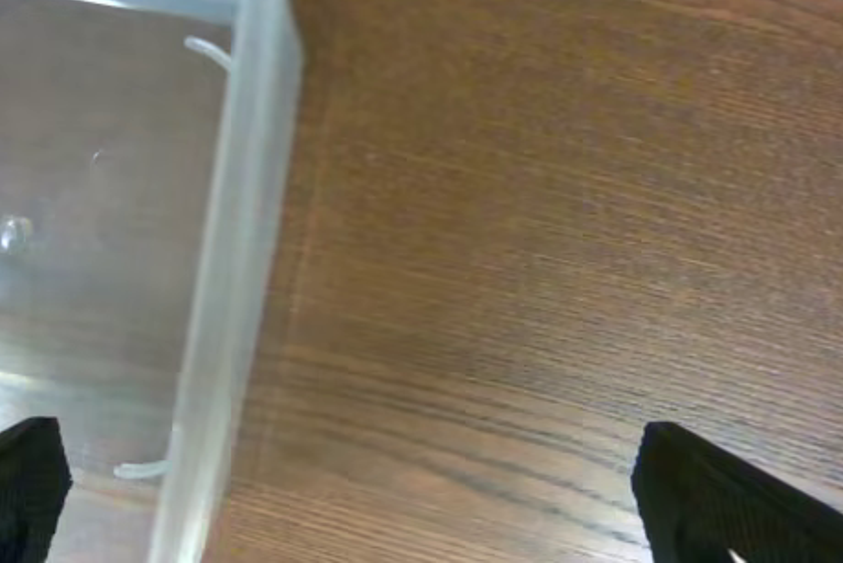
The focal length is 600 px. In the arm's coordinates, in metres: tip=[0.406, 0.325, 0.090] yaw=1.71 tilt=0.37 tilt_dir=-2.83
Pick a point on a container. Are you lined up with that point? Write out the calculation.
Container: at (28, 132)
Going straight down, the gripper lands at: (365, 319)
Offset right in the image ≈ -0.112 m
Offset up in the image ≈ 0.060 m
Image right, in the arm's axes = (cos(yaw), sin(yaw)) = (cos(1.71), sin(1.71)) = (-0.139, 0.990)
Image up, in the arm's axes = (-sin(yaw), cos(yaw)) = (-0.990, -0.139)
Move = offset right × image right + offset up × image up = -0.112 × (-0.139, 0.990) + 0.060 × (-0.990, -0.139) = (-0.044, -0.119) m
Goal = tip + move = (0.406, 0.325) + (-0.044, -0.119) = (0.362, 0.206) m
Length of the move = √((-0.044)² + (-0.119)²) = 0.127 m
Lined up (within 0.02 m)? 0.127 ≥ 0.02, so no
